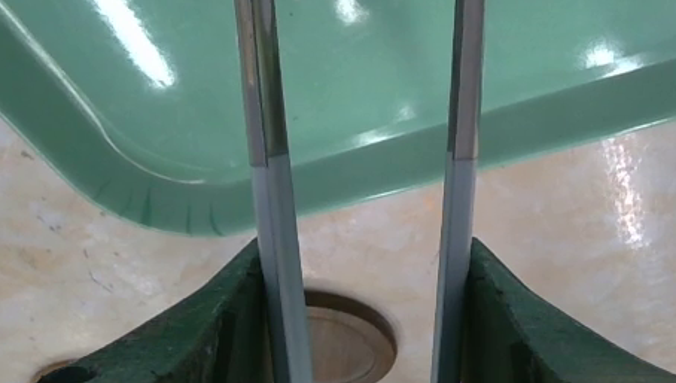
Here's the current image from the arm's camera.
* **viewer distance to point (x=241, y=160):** 23.7 cm
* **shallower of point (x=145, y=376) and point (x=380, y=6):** Point (x=145, y=376)
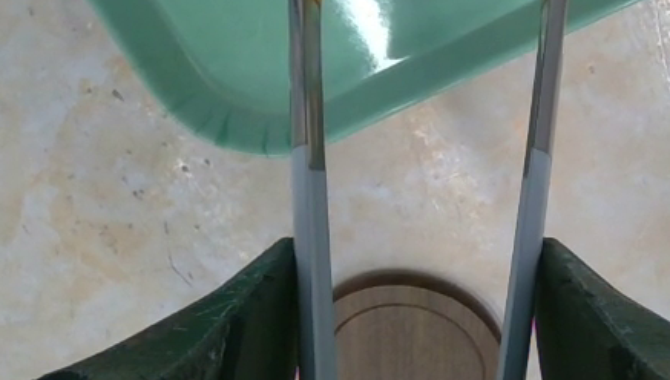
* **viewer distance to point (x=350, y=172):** 25.8 cm
